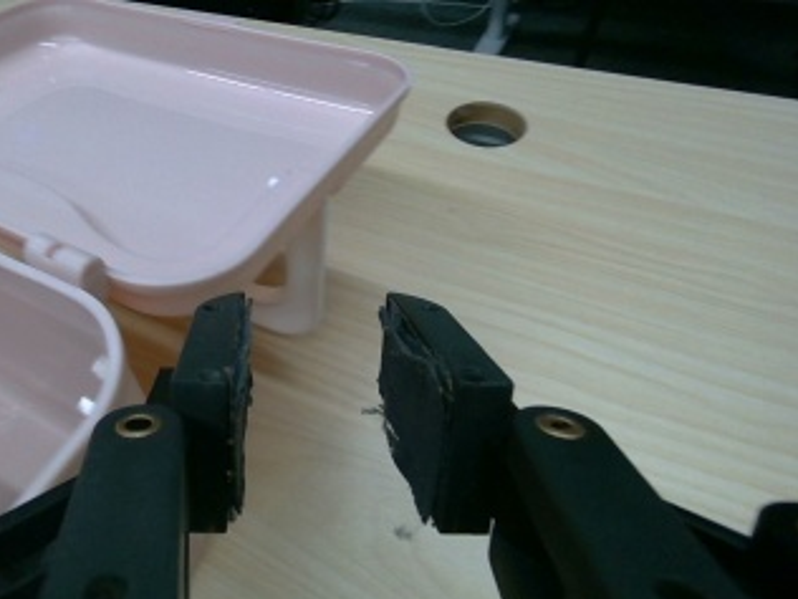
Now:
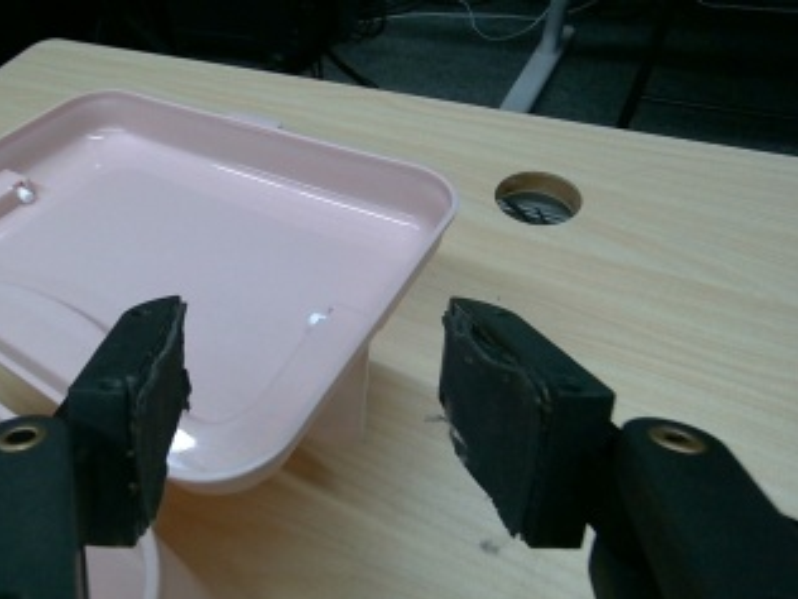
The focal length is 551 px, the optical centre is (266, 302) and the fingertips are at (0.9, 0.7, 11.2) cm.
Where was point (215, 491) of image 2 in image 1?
[162, 307]
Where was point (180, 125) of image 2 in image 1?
[137, 29]
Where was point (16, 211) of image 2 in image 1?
out of view
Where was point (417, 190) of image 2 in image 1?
[372, 77]
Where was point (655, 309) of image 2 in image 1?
[593, 217]
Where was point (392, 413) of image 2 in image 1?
[348, 311]
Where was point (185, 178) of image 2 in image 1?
[143, 81]
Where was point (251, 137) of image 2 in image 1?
[209, 36]
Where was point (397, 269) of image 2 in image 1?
[351, 137]
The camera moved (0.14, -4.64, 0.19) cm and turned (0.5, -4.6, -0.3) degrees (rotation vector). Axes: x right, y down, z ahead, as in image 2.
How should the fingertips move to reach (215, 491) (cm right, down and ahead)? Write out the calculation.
Same point in image 1: (162, 307)
Lens distortion: small
With the camera's turn undone = (162, 307) rotated by (-0.5, 4.6, 0.3) degrees = (207, 311)
Disparity in y = 311 - 491 = -180 px
Pixels from centre = 311 - 302 = 9 px
Depth = (focal length * move down - pixels from centre * move ahead) / disparity = (551 * (-4.64) - 9 * 0.19) / (-180) = (-2556.64 - 1.71) / (-180) = -2558.35 / (-180) = 14.2 cm
Right of the camera = (x - centre x) * depth / focal length = (215 - 266) * 14.2 / 551 = -1.3 cm
Down from the camera = (y - centre y) * depth / focal length = (491 - 302) * 14.2 / 551 = 4.9 cm
Offset = (right, down, depth) - fingertips = (-1.3, 4.9, 14.2) - (0.9, 0.7, 11.2) = (-2.2, 4.2, 3.0) cm
Is that point where the fingertips would close? no
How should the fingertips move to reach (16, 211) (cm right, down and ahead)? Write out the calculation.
Same point in image 1: out of view, so can't triangulate
Depth: about 26.7 cm
Right of the camera = (x - centre x) * depth / focal length = (16 - 266) * 26.7 / 551 = -12.1 cm
Down from the camera = (y - centre y) * depth / focal length = (211 - 302) * 26.7 / 551 = -4.4 cm
Offset = (right, down, depth) - fingertips = (-12.1, -4.4, 26.7) - (0.9, 0.7, 11.2) = (-13.0, -5.1, 15.5) cm
Is that point where the fingertips would close? no
